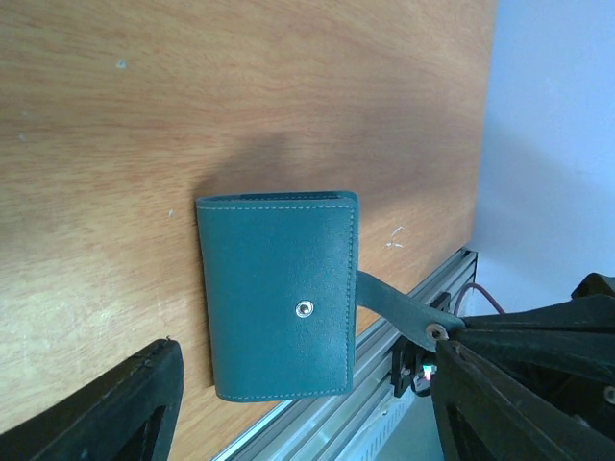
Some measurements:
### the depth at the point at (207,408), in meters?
0.200 meters

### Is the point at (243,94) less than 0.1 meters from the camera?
No

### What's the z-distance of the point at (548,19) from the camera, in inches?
23.5 inches

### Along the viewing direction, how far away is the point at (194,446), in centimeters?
19.7 centimeters

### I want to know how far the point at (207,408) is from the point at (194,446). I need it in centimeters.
1.9 centimeters

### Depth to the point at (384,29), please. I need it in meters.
0.303 meters

